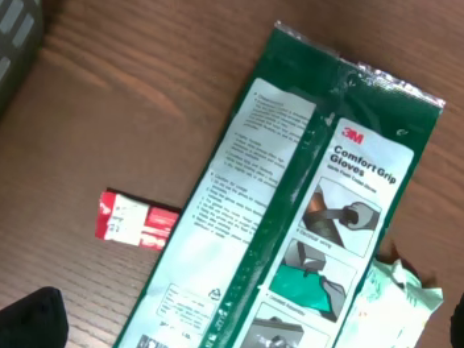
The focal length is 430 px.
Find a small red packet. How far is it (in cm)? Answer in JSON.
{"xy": [137, 222], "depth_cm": 30.4}
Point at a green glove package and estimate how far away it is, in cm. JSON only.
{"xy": [233, 326], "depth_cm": 28.4}
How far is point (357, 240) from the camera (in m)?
0.29
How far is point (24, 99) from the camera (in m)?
0.31
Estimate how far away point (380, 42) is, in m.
0.35
